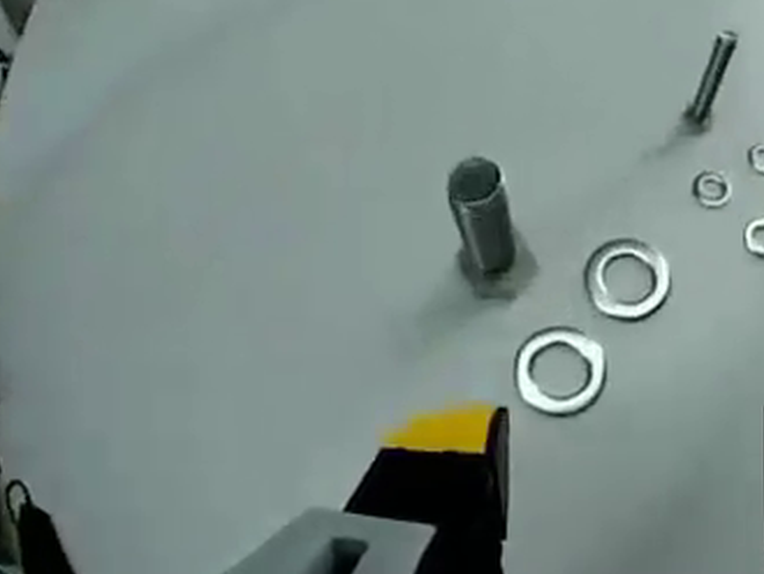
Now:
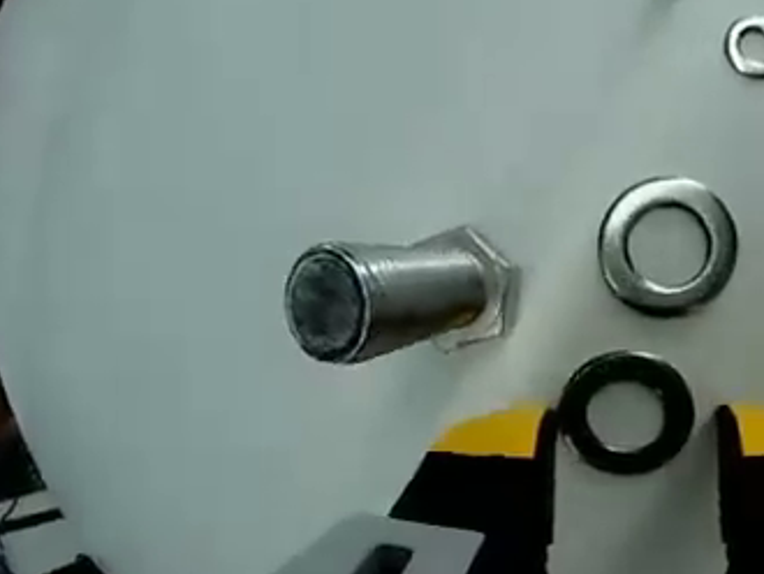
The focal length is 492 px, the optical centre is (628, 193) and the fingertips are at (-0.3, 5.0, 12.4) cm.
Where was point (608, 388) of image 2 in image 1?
[557, 351]
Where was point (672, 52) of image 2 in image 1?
[660, 178]
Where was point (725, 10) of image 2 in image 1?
[699, 165]
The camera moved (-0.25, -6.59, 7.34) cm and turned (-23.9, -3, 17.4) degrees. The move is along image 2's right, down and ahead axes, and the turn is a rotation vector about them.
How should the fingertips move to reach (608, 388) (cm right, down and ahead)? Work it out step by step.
Same point in image 1: (557, 351)
Lens distortion: small
Without the rotation = (557, 351) rotated by (23.9, 3, -17.4) degrees = (603, 153)
Shift in y = 153 - 388 = -235 px
Pixels from centre = 153 - 193 = -40 px
Depth = (focal length * move down - pixels from centre * move ahead) / shift = (492 * (-6.59) - (-40) * 7.34) / (-235) = (-3242.28 - (-293.6)) / (-235) = -2948.68 / (-235) = 12.5 cm
Right of the camera ~ -0.5 cm
Down from the camera ~ 5.3 cm
Offset = (right, down, depth) - fingertips = (-0.5, 5.3, 12.5) - (-0.3, 5.0, 12.4) = (-0.2, 0.3, 0.1) cm
Would the fingertips close on that exact spot? yes
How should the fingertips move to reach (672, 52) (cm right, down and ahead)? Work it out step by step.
Same point in image 1: (660, 178)
Lens distortion: small
Without the rotation = (660, 178) rotated by (23.9, 3, -17.4) degrees = (651, -55)
Shift in y = -55 - 52 = -107 px
Pixels from centre = -55 - 193 = -248 px
Depth = (focal length * move down - pixels from centre * move ahead) / shift = (492 * (-6.59) - (-248) * 7.34) / (-107) = (-3242.28 - (-1820.32)) / (-107) = -1421.96 / (-107) = 13.3 cm
Right of the camera ~ 1.2 cm
Down from the camera ~ -4.0 cm
Offset = (right, down, depth) - fingertips = (1.2, -4.0, 13.3) - (-0.3, 5.0, 12.4) = (1.5, -9.0, 0.9) cm
Would the fingertips close on that exact spot? no
